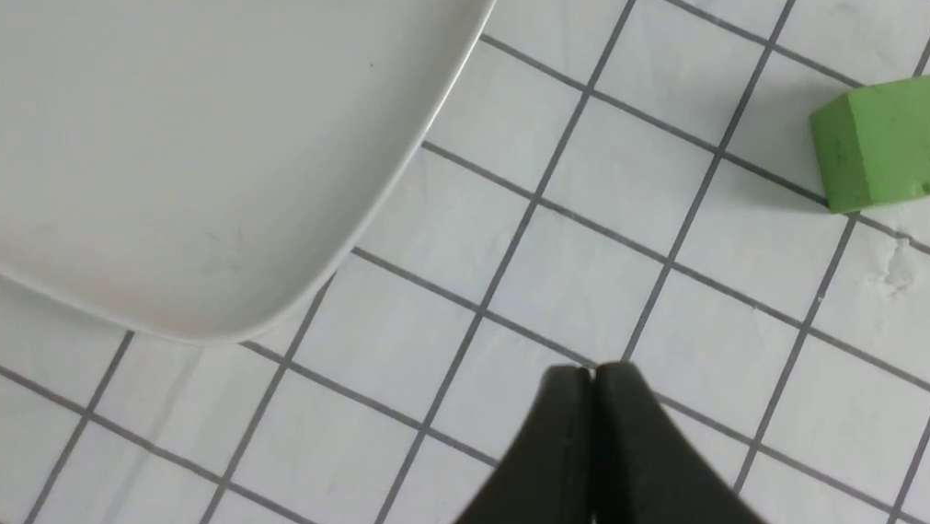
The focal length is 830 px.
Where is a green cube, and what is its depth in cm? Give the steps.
Location: (901, 139)
Edges: (886, 83), (909, 201)
Size in pixels = sqrt((909 - 886)**2 + (201 - 83)**2) = 120 px
Real size ~ 3.5 cm
Depth = focal length * real size / size in pixels = 830 * 3.5 / 120 = 24.2 cm
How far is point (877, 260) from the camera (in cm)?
27.2
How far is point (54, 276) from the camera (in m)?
0.259
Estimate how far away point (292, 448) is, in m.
0.262
